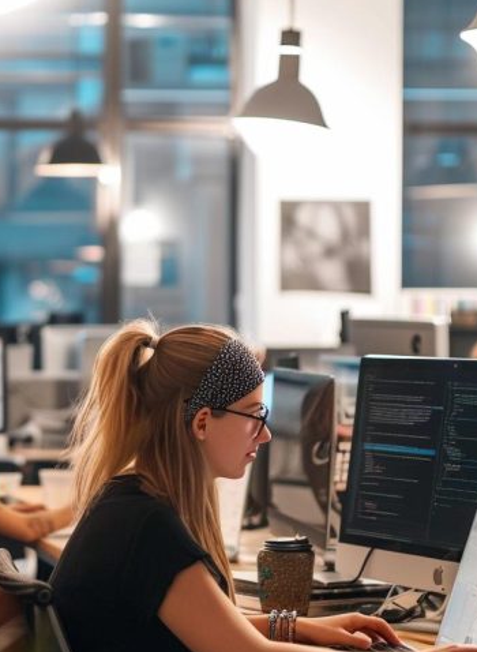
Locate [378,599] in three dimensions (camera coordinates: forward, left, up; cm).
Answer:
(298, -27, -53)

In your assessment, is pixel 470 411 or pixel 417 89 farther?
pixel 417 89

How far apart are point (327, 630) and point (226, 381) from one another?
17.1 inches

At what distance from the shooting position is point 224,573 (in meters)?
2.36

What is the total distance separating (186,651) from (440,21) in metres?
8.31

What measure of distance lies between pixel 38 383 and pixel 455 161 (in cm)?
428

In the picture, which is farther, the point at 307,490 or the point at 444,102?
the point at 444,102

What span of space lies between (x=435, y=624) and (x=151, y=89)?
7.48 metres

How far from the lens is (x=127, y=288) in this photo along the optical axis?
9.94 metres

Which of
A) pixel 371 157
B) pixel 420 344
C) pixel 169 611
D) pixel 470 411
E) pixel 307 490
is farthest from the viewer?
pixel 371 157

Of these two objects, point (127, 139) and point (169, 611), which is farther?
point (127, 139)

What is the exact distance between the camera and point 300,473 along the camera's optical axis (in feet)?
11.1

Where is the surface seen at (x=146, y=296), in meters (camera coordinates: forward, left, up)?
(10.04, 0.60, 0.19)

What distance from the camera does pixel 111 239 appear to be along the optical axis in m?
9.78

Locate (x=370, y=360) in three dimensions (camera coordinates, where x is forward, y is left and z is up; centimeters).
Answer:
(287, -24, -6)

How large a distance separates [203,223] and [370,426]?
290 inches

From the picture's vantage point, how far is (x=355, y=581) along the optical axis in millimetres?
3013

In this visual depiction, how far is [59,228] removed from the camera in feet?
32.9

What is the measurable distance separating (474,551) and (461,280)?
25.5ft

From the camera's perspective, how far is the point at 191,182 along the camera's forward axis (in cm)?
1003

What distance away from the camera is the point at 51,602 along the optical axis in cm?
212

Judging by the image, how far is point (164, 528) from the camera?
2.23 metres

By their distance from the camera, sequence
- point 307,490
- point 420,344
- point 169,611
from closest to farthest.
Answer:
1. point 169,611
2. point 307,490
3. point 420,344
